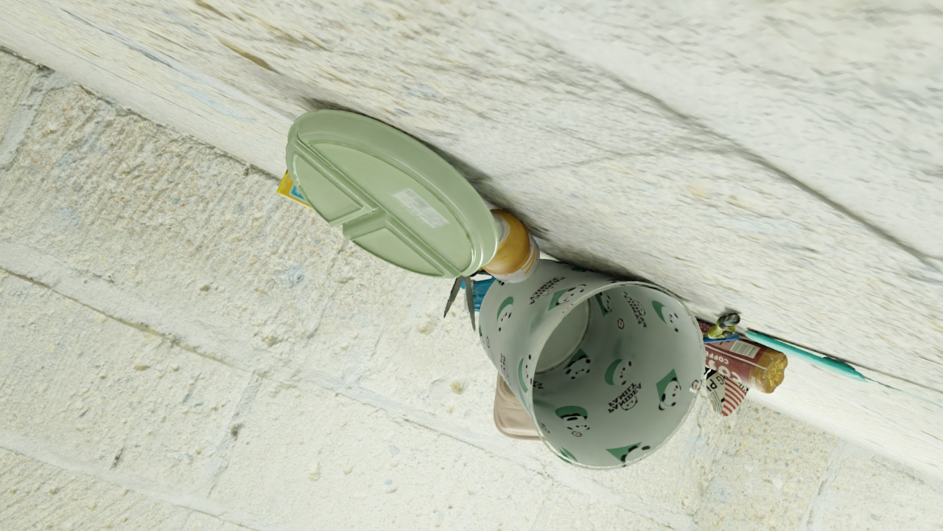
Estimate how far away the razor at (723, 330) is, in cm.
75.7
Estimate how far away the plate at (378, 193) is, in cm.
65.3
